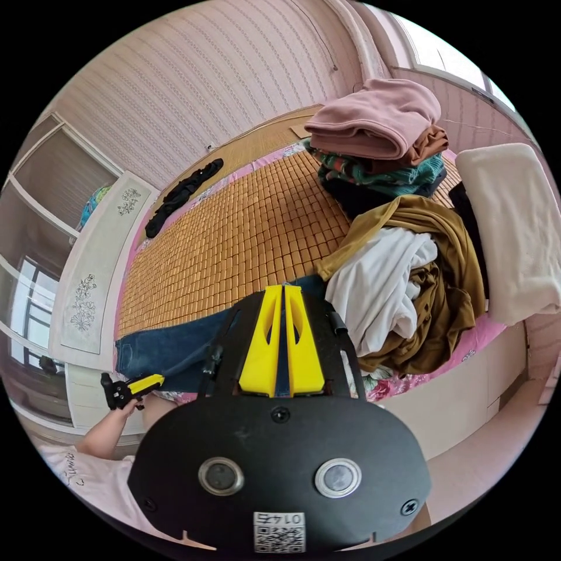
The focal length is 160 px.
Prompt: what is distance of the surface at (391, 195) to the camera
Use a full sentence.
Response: The surface at (391, 195) lies at roughly 27.1 centimetres from the camera.

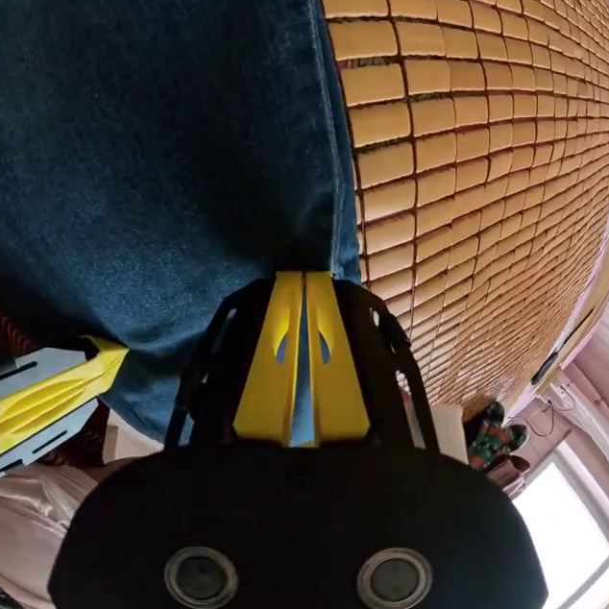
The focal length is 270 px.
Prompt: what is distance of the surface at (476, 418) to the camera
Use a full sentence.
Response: The surface at (476, 418) lies at roughly 57.0 centimetres from the camera.

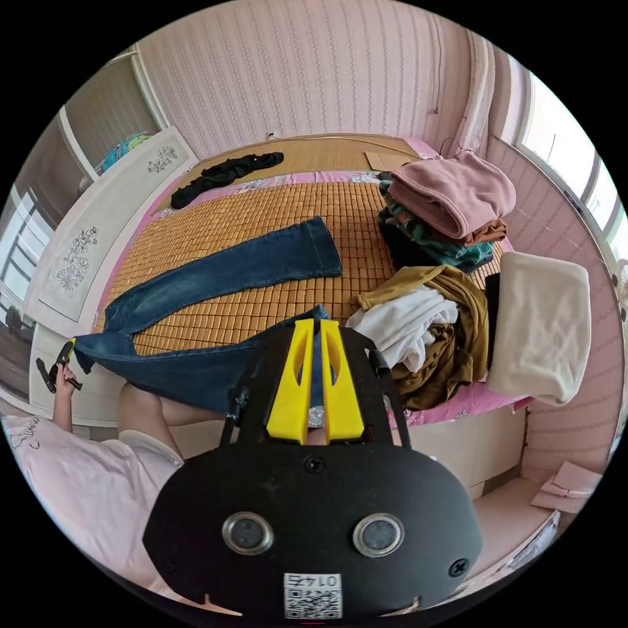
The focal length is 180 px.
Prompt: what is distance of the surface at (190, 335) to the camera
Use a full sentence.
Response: The surface at (190, 335) lies at roughly 46.1 centimetres from the camera.

